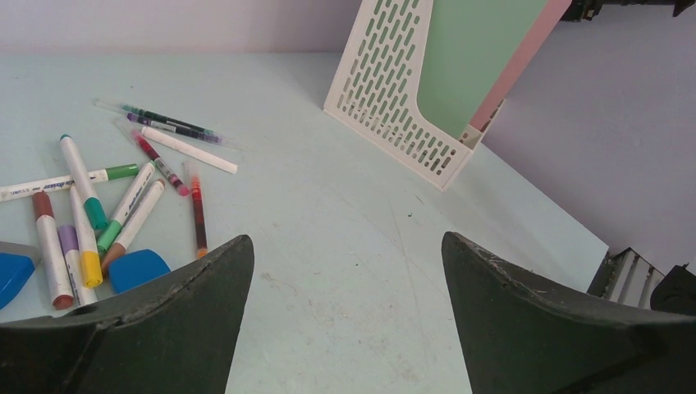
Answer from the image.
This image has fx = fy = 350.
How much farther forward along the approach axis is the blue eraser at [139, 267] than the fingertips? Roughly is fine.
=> 6 centimetres
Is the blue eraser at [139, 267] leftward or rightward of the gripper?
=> left
